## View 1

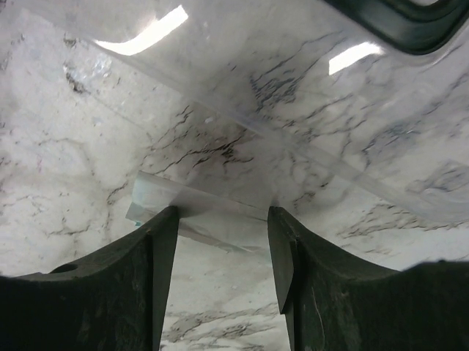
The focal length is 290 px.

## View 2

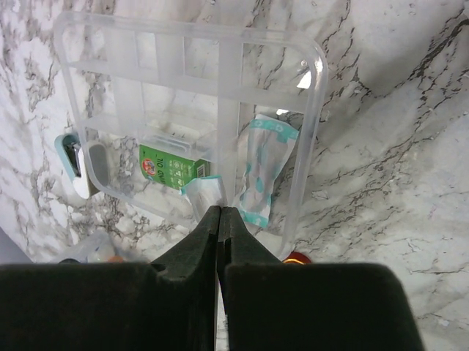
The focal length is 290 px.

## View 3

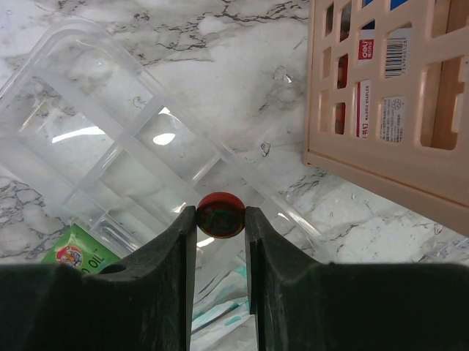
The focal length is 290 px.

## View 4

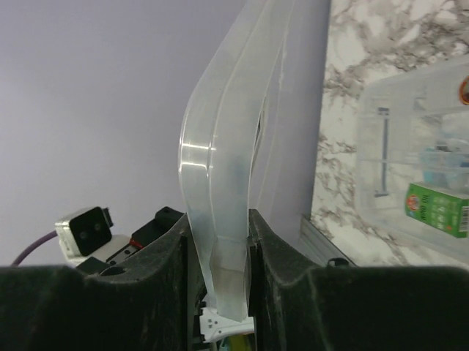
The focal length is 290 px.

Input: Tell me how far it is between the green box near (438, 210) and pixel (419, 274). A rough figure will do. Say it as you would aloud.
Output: twenty-six centimetres
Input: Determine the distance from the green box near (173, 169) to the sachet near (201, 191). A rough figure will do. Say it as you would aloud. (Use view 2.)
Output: eight centimetres
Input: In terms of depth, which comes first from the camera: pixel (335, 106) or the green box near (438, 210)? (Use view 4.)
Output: the green box near (438, 210)
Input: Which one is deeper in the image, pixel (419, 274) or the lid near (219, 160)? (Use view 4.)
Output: the lid near (219, 160)
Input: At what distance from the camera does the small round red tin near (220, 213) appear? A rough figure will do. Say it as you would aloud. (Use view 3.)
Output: fourteen centimetres
